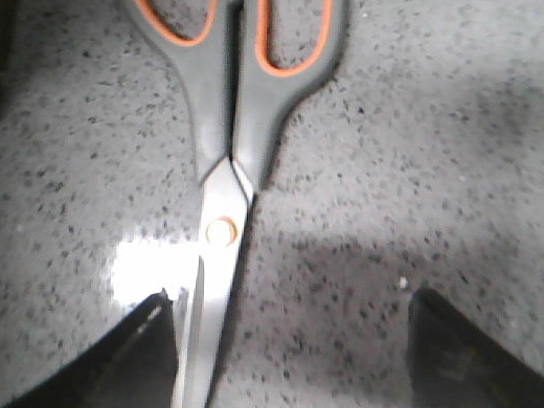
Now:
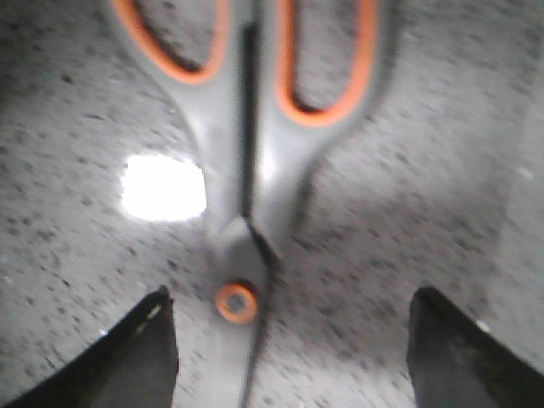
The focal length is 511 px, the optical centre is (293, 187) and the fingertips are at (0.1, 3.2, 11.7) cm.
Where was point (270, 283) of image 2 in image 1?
[249, 221]
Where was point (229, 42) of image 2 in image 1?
[219, 13]
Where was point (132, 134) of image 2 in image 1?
[136, 97]
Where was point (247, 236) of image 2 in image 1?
[229, 172]
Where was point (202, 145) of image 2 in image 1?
[193, 99]
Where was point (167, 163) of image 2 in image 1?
[164, 120]
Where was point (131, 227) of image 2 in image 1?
[131, 176]
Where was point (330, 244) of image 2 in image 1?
[301, 186]
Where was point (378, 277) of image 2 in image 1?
[344, 214]
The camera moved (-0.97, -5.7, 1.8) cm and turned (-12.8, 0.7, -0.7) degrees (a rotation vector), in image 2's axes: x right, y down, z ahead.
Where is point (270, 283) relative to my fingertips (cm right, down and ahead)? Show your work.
Match in image 1: (249, 221)
Lens distortion: small
Without the rotation = (249, 221) rotated by (12.8, -0.7, 0.7) degrees = (242, 106)
Disparity in y = 106 − 283 = -177 px
Pixels from centre = 106 − 187 = -81 px
Depth = (focal length × move down − pixels from centre × move ahead) / disparity = (511 × (-5.7) − (-81) × 1.8) / (-177) = (-2912.7 − (-145.8)) / (-177) = -2766.9 / (-177) = 15.6 cm
Right of the camera = (x − centre x) × depth / focal length = (270 − 293) × 15.6 / 511 = -0.7 cm
Down from the camera = (y − centre y) × depth / focal length = (283 − 187) × 15.6 / 511 = 2.9 cm
From the fingertips = (right, down, depth) − fingertips = (-0.7, 2.9, 15.6) − (0.1, 3.2, 11.7) = (-0.8, -0.3, 3.9) cm
Between the fingers? no
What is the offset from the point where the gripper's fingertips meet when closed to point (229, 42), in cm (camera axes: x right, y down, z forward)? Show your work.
Match in image 1: (219, 13)
Lens distortion: small
Without the rotation = (219, 13) rotated by (12.8, -0.7, 0.7) degrees = (207, -129)
Disparity in y = -129 − 42 = -171 px
Pixels from centre = -129 − 187 = -316 px
Depth = (focal length × move down − pixels from centre × move ahead) / disparity = (511 × (-5.7) − (-316) × 1.8) / (-171) = (-2912.7 − (-568.8)) / (-171) = -2343.9 / (-171) = 13.7 cm
Right of the camera = (x − centre x) × depth / focal length = (229 − 293) × 13.7 / 511 = -1.7 cm
Down from the camera = (y − centre y) × depth / focal length = (42 − 187) × 13.7 / 511 = -3.9 cm
From the fingertips = (right, down, depth) − fingertips = (-1.7, -3.9, 13.7) − (0.1, 3.2, 11.7) = (-1.8, -7.1, 2.0) cm
Between the fingers? no
